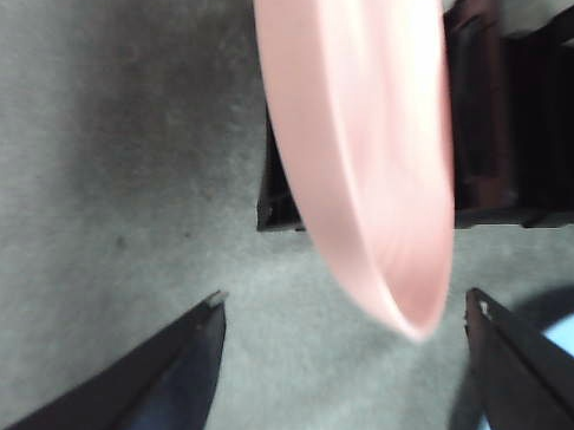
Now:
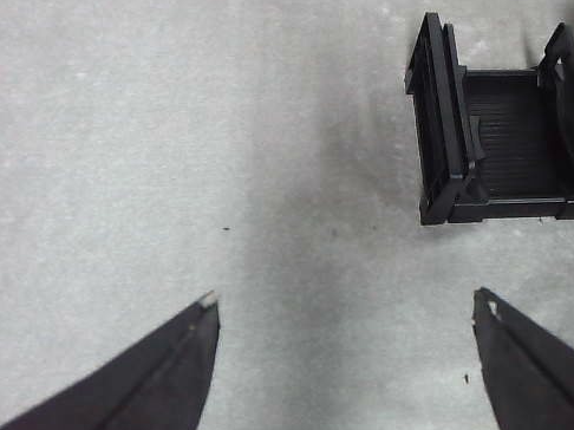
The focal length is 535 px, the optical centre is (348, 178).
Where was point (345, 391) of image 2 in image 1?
out of view
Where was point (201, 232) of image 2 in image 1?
out of view
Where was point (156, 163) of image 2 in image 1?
out of view
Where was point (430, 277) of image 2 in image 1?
[261, 308]
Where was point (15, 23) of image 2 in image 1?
out of view
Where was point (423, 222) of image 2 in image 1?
[260, 229]
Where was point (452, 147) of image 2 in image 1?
hidden
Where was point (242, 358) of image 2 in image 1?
out of view
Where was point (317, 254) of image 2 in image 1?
[88, 277]
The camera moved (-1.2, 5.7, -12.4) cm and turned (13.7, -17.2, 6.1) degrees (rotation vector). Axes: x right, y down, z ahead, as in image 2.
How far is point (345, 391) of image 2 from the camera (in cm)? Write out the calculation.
Same point in image 1: out of view, so can't triangulate
Estimated depth: about 32.7 cm
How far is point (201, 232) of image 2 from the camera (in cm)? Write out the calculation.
Same point in image 1: out of view, so can't triangulate
Estimated depth: about 36.2 cm
